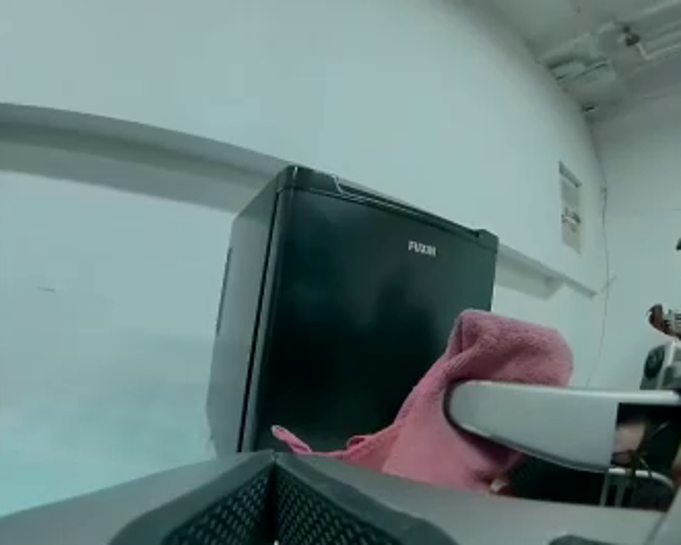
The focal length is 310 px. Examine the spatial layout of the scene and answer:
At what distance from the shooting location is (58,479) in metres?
0.273

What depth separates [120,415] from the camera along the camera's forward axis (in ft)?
1.702

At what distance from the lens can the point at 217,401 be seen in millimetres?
531

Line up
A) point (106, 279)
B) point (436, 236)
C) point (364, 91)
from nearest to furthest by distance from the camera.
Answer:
point (436, 236)
point (106, 279)
point (364, 91)

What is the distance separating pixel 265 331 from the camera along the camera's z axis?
0.356m

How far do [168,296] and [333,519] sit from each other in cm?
92.9

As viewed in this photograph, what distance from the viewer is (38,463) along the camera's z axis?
0.926 ft

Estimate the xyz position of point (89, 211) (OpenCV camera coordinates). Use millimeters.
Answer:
(-727, -196, 730)

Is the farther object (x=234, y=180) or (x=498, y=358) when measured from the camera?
(x=234, y=180)

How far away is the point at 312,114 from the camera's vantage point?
975 millimetres

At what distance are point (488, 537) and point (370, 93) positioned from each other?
1285 mm

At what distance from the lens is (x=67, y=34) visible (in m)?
0.575

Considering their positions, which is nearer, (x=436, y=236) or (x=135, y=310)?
(x=436, y=236)

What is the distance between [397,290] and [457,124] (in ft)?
4.103

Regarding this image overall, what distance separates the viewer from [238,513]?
0.071 meters

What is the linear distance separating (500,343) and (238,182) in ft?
3.217

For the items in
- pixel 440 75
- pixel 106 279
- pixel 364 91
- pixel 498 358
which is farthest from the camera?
pixel 440 75

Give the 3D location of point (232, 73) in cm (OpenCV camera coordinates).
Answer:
(-30.8, -62.3, 83.8)

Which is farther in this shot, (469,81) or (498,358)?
(469,81)

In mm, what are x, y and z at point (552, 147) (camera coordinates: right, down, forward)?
(1444, -839, 1927)

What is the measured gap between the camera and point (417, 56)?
1272 mm

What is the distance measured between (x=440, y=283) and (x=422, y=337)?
3.39 inches

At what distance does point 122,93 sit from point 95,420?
2.777 ft
